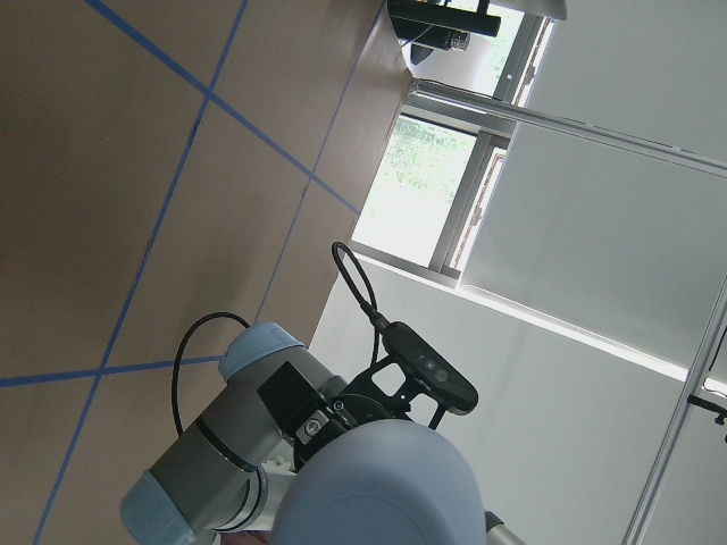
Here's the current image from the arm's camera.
Operator: For this photo, is the point at (514, 438) or the point at (314, 166) closer to the camera? Reply in plain English.
Robot: The point at (314, 166), by the look of it.
